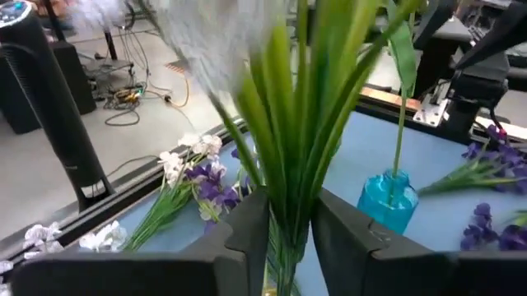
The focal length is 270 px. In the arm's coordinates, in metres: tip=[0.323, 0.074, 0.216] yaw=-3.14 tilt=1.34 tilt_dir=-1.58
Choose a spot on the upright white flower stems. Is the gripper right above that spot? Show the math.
Upright white flower stems: pixel (287, 164)
Where the gripper would land: (290, 196)
Error right in the picture ~ -0.003 m
Error up in the picture ~ 0.000 m
Picture right, in the arm's axes = (cos(yaw), sin(yaw)) = (cos(-3.14), sin(-3.14)) = (-1.000, -0.002)
Picture up, in the arm's axes = (-sin(yaw), cos(yaw)) = (0.002, -1.000)
Move = error right * picture right + error up * picture up = -0.003 * (-1.000, -0.002) + 0.000 * (0.002, -1.000) = (0.003, 0.000) m
Goal = tip + move = (0.323, 0.074) + (0.003, 0.000) = (0.326, 0.074) m
Distance to move = sqrt(0.003**2 + 0.000**2) = 0.003 m
Lined up (within 0.02 m)? 0.003 < 0.02, so yes
